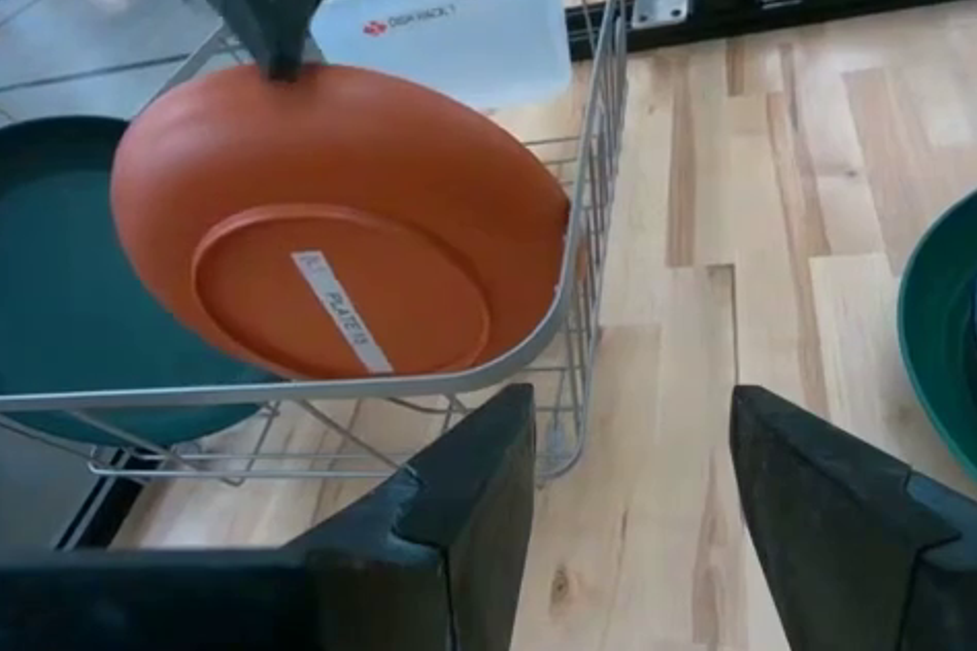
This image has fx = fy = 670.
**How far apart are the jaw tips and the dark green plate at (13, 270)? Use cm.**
37.2 cm

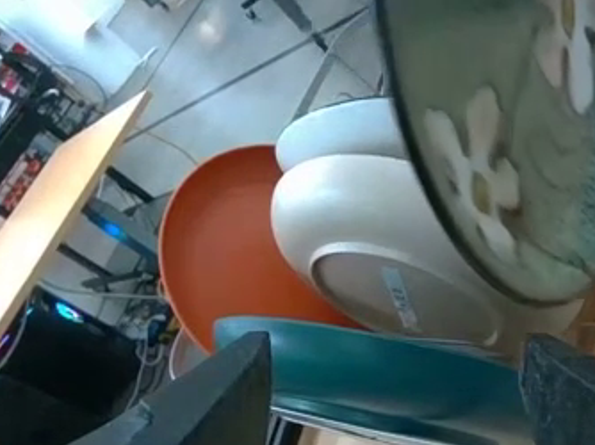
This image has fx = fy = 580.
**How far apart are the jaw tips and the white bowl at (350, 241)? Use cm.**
17.7 cm

